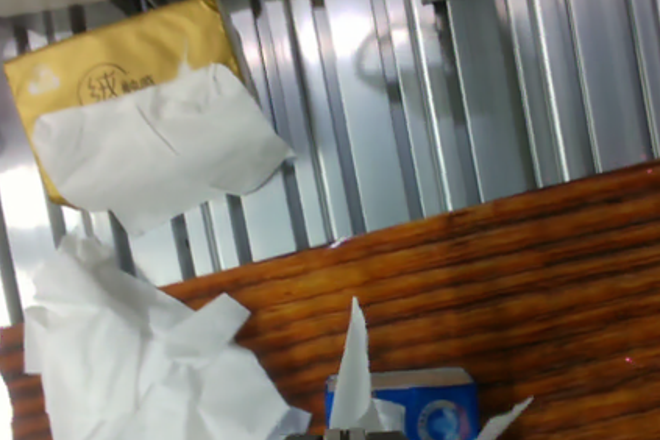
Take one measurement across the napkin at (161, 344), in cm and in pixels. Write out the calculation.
True span ≈ 14.4 cm
Opposite edges: (44, 391), (247, 311)
Apparent span = √((247 - 44)² + (391 - 311)²) = 218 px
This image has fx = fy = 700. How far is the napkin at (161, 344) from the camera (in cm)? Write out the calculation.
Depth = focal length · true span / apparent span = 700 · 14.4 / 218 = 46.2 cm
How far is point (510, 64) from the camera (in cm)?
46.7
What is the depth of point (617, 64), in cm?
46.6
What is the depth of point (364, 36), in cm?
46.9
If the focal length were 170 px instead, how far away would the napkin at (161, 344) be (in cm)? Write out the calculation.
Depth = focal length · true span / apparent span = 170 · 14.4 / 218 = 11.2 cm
